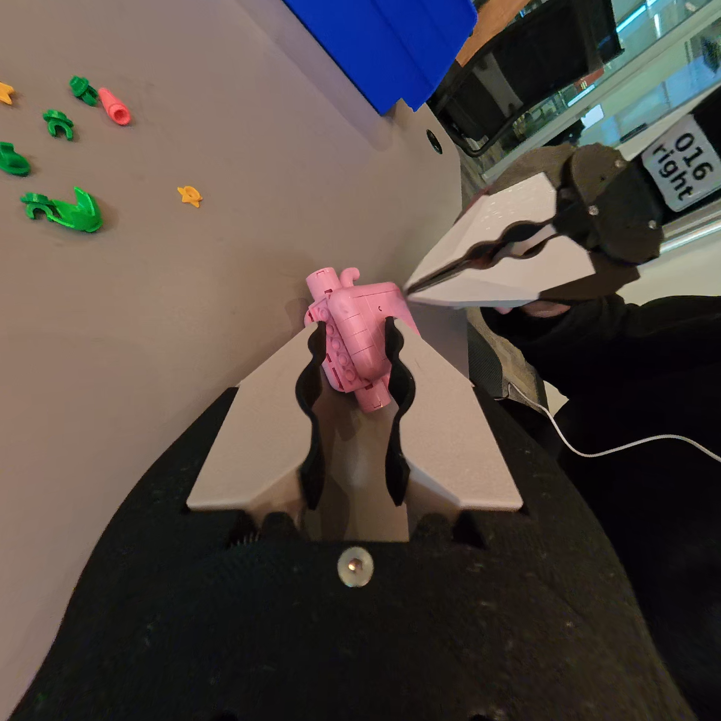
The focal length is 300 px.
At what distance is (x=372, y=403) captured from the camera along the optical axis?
0.148m

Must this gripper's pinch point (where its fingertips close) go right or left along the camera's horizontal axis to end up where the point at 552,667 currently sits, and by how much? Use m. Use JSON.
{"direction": "right", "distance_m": 0.026}

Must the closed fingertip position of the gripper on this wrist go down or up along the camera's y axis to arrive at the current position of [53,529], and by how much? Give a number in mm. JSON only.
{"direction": "down", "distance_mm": 60}

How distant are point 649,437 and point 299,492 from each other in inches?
11.42

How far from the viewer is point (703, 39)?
3033 mm

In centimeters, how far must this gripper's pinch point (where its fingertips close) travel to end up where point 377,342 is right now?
1.3

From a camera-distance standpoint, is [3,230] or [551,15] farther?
[551,15]

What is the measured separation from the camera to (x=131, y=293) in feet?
0.365

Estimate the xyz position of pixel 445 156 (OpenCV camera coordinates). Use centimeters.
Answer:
(11.8, -28.3, 42.0)

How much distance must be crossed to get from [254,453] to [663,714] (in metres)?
0.078

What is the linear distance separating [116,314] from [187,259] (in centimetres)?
3.7

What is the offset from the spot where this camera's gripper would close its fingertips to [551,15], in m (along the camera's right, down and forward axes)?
(0.684, -1.223, 0.934)

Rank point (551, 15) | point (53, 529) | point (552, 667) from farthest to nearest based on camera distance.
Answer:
point (551, 15) → point (53, 529) → point (552, 667)

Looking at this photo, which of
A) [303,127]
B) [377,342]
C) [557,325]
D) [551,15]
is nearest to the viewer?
[377,342]

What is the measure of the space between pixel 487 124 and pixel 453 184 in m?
1.604

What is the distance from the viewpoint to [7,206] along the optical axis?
95 millimetres

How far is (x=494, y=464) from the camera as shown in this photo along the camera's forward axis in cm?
7.2

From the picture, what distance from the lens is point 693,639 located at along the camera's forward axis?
163 mm

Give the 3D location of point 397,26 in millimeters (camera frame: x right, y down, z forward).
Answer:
(30, -272, 247)

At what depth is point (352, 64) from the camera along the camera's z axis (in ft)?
0.903

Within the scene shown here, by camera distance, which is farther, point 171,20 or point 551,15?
point 551,15

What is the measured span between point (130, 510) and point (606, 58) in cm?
202.7

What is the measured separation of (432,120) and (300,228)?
379 millimetres

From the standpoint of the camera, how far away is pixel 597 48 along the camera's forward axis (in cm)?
119.8

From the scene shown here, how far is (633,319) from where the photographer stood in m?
0.331

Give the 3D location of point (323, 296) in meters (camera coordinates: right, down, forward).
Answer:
(-0.018, -0.030, 0.145)

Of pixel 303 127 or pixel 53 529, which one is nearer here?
pixel 53 529
